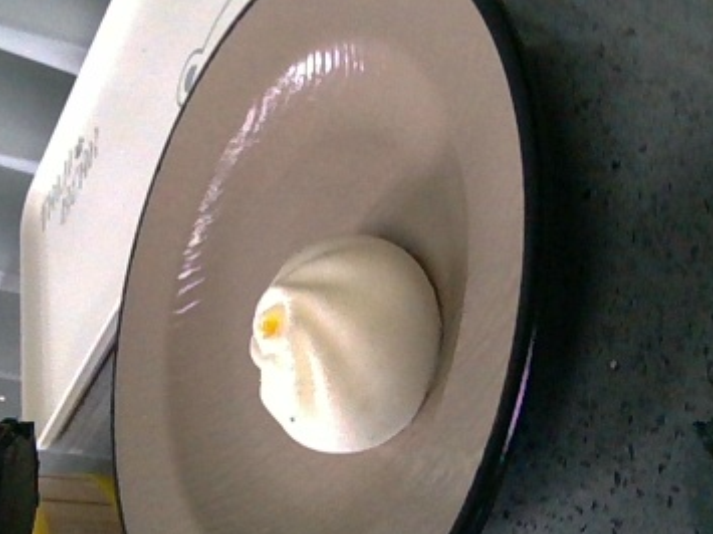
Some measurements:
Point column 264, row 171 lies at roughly 29.8 cm from the camera.
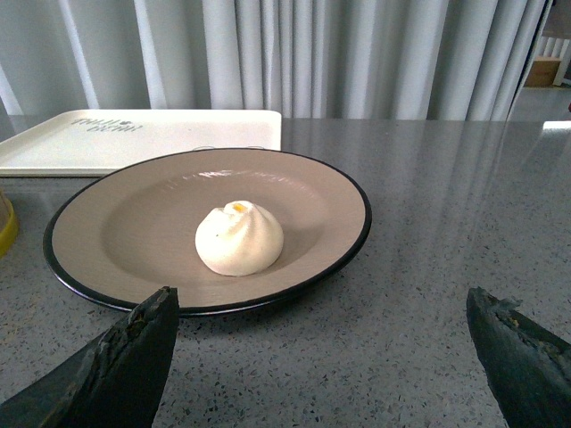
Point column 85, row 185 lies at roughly 39.9 cm from the camera.
